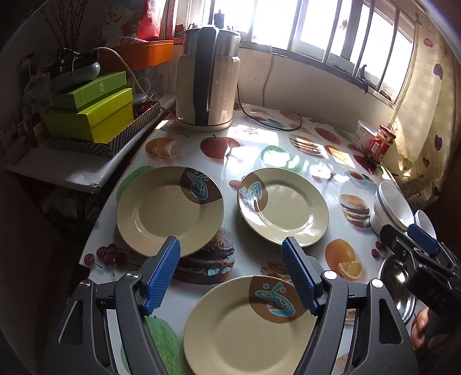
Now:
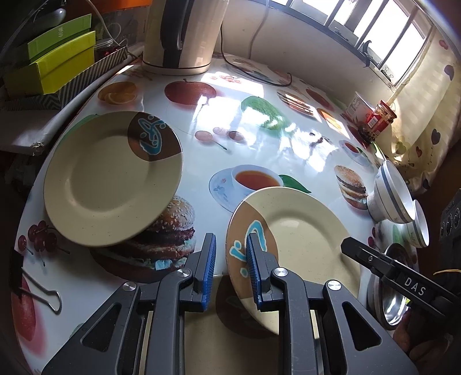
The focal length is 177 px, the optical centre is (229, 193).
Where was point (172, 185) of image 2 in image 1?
[218, 221]
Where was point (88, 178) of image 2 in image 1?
[154, 215]
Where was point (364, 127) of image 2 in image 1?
[368, 154]
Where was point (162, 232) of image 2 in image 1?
[212, 251]
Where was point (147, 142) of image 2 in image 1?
[196, 190]
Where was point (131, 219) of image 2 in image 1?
[192, 242]
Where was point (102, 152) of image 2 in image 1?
[162, 197]
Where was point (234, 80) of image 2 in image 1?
[253, 132]
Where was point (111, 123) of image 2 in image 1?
[165, 175]
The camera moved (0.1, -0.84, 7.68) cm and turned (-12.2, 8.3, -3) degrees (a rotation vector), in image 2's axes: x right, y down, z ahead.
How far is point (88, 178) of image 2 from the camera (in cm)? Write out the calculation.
In image 1: (154, 215)
Lens distortion: too large to triangulate
Depth by eye ≈ 12.8 cm
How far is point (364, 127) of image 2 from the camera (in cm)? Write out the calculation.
In image 1: (368, 154)
Lens distortion: too large to triangulate
Depth by eye ≈ 36.9 cm
